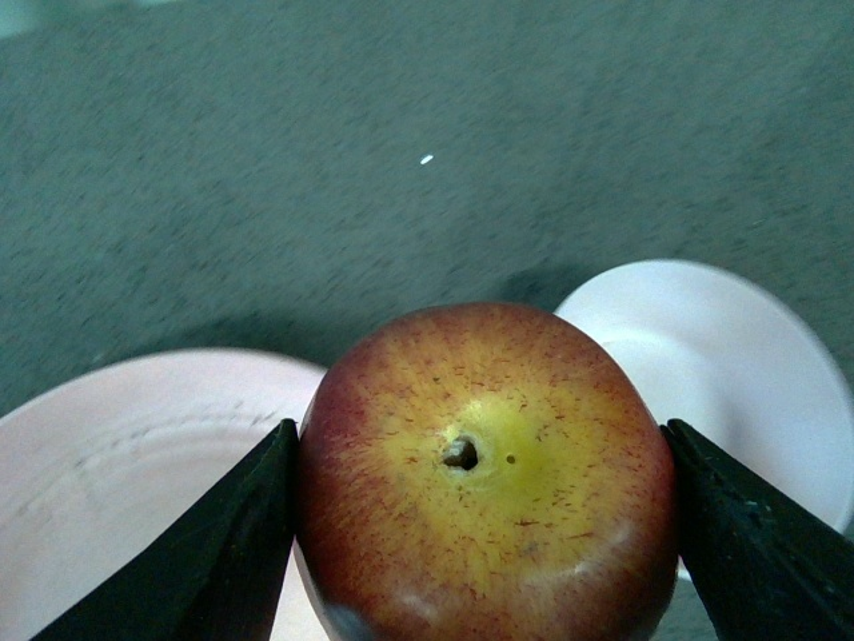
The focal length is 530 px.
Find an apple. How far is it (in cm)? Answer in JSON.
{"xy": [487, 494], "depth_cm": 7.9}
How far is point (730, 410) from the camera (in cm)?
22.9
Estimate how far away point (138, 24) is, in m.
0.334
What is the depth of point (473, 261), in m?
0.268
